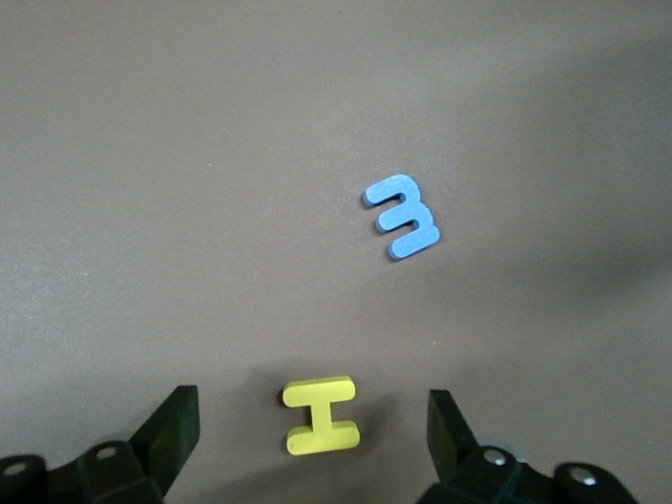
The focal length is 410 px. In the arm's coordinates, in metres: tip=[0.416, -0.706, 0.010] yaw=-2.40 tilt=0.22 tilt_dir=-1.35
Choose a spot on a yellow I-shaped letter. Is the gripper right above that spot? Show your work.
Yellow I-shaped letter: pixel (322, 436)
Where the gripper would land: (312, 403)
Error right in the picture ≈ 0.005 m
Error up in the picture ≈ -0.014 m
Picture right, in the arm's axes = (cos(yaw), sin(yaw)) = (cos(-2.40), sin(-2.40)) = (-0.737, -0.675)
Picture up, in the arm's axes = (-sin(yaw), cos(yaw)) = (0.675, -0.737)
Move = error right × picture right + error up × picture up = 0.005 × (-0.737, -0.675) + (-0.014) × (0.675, -0.737) = (-0.013, 0.007) m
Target = tip + move = (0.416, -0.706) + (-0.013, 0.007) = (0.403, -0.699) m
Length of the move = √((-0.013)² + 0.007²) = 0.015 m
Lined up (within 0.02 m)? 0.015 < 0.02, so yes
